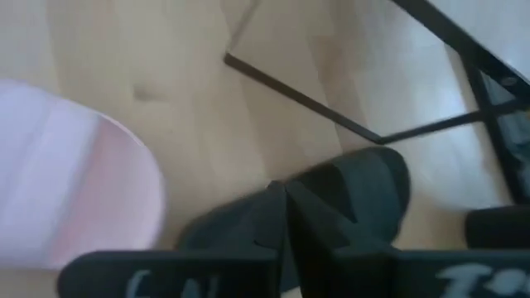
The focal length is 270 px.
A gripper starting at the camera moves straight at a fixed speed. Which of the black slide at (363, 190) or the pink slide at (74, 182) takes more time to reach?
the black slide
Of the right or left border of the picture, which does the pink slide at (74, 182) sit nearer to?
left
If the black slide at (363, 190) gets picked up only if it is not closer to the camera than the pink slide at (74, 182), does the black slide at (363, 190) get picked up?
yes
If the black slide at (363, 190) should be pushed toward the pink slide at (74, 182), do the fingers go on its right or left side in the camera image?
right
